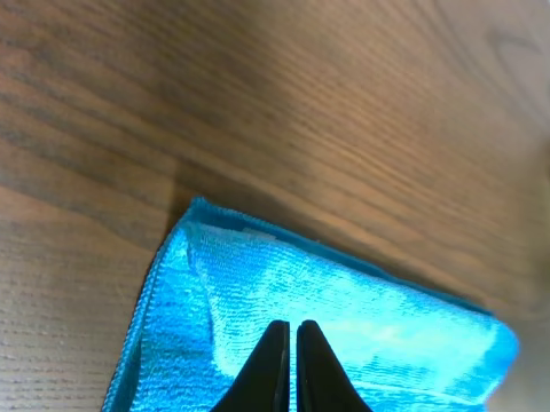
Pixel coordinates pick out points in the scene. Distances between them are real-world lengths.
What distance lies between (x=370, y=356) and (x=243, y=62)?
0.630 ft

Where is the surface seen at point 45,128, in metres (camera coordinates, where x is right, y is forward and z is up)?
(-0.089, 0.147, 0.030)

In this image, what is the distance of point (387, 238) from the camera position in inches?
10.33

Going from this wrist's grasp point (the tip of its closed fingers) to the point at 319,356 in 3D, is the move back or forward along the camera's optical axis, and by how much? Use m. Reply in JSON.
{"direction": "back", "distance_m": 0.023}

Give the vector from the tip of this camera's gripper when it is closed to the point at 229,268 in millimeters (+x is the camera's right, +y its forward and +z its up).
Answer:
(-23, 72, 6)

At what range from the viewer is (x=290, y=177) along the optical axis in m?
0.212

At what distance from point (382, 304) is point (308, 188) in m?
0.082

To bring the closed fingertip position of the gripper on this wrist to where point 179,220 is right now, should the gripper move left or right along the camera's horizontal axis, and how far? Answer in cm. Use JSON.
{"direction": "left", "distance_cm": 4.8}

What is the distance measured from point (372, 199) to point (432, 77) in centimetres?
11.6

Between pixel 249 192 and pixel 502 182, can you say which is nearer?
pixel 249 192

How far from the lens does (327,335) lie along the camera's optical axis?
0.672ft

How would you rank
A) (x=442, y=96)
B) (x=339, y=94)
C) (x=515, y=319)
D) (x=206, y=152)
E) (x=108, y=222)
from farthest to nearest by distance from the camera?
(x=515, y=319) → (x=442, y=96) → (x=339, y=94) → (x=206, y=152) → (x=108, y=222)

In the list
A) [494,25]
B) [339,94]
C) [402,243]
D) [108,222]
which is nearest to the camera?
[108,222]

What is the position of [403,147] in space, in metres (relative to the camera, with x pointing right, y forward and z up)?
(0.094, 0.268, 0.043)

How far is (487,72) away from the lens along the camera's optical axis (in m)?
0.329

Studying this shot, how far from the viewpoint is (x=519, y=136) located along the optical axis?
0.368 metres

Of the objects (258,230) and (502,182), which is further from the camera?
(502,182)

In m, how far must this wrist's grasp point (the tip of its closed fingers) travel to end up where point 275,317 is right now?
0.090

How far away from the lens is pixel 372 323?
22.0 centimetres

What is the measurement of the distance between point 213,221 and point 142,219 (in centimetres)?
3.3

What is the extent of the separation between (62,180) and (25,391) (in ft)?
0.276

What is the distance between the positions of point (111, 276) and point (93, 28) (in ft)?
0.341

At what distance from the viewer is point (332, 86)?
0.227 metres

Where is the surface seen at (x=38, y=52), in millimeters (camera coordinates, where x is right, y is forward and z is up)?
(-90, 145, 59)

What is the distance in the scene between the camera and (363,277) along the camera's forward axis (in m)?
0.208

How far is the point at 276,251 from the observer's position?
176 mm

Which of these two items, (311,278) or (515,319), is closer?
(311,278)
